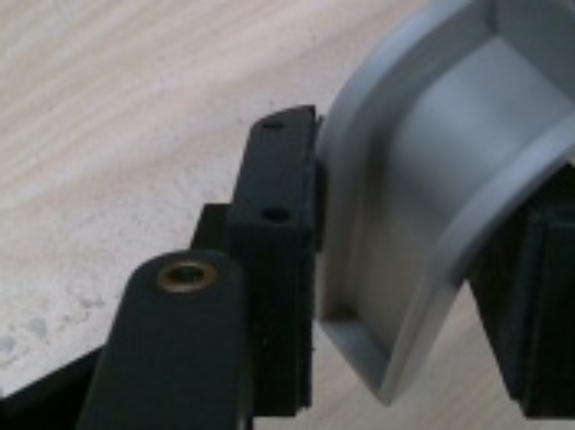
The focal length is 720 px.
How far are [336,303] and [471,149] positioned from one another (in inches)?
1.58

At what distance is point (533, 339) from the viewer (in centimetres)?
8.3

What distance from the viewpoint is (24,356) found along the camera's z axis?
0.524 feet

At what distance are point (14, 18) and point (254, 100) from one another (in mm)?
74

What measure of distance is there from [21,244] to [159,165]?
0.04 metres

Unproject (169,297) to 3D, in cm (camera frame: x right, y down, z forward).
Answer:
(-1.2, 0.8, 7.4)

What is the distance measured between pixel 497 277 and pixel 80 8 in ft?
0.50

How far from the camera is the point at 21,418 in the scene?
2.76 inches

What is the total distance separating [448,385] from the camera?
0.487 feet

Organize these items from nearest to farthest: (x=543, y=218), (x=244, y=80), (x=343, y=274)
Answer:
(x=543, y=218) < (x=343, y=274) < (x=244, y=80)

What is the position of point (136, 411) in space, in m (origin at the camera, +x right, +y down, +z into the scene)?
(-0.012, 0.016, 0.060)

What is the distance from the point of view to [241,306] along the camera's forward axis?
0.07m

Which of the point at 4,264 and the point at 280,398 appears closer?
the point at 280,398

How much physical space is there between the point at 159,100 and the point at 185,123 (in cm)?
1.0

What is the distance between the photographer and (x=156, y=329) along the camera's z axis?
7.0 centimetres

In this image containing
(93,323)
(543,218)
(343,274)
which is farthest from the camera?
(93,323)

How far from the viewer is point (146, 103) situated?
0.607 feet

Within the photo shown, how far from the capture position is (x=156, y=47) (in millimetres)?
192

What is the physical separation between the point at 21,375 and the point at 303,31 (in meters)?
0.11

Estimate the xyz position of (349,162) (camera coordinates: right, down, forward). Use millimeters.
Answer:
(8, -7, 95)

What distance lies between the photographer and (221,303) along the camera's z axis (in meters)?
0.07

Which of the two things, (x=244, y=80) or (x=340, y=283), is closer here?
(x=340, y=283)

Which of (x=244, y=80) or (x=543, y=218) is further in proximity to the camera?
(x=244, y=80)
